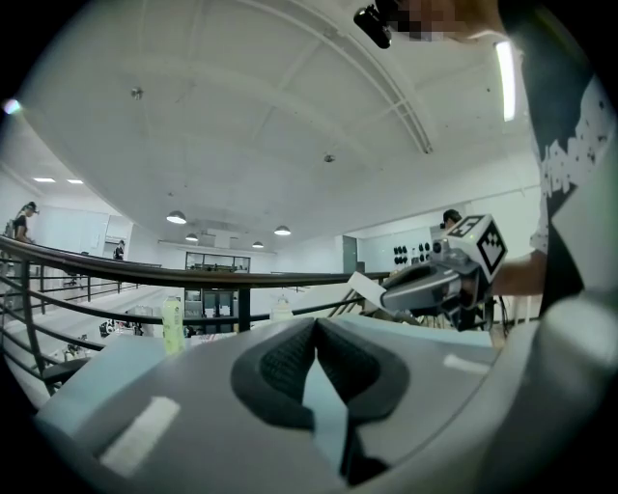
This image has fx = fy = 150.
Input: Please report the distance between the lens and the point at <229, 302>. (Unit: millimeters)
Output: around 7172 mm
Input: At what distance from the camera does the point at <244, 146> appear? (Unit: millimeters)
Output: around 2649 mm
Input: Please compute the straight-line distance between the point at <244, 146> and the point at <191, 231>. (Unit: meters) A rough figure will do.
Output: around 5.09 m
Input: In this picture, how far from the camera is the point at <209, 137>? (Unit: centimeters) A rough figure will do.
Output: around 222 cm
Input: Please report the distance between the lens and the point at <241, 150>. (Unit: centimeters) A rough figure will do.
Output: around 277 cm
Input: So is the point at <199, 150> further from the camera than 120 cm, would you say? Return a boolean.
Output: true
